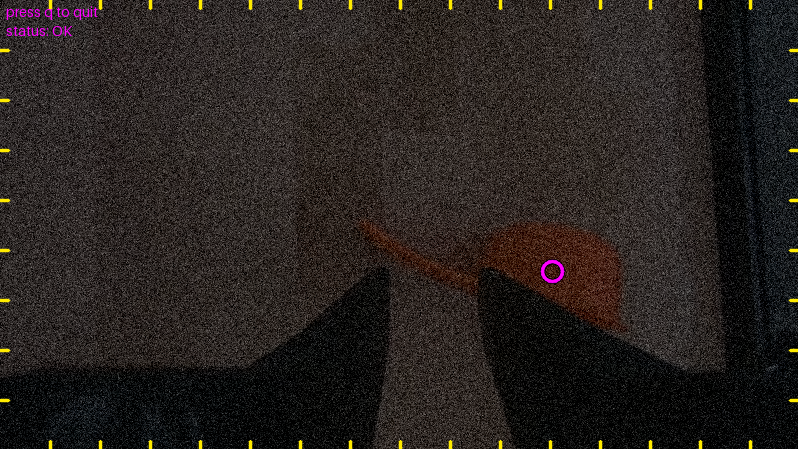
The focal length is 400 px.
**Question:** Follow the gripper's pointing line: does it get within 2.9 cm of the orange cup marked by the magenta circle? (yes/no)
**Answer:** No

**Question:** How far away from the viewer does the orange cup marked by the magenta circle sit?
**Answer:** It's roughly 18 cm from the lens.

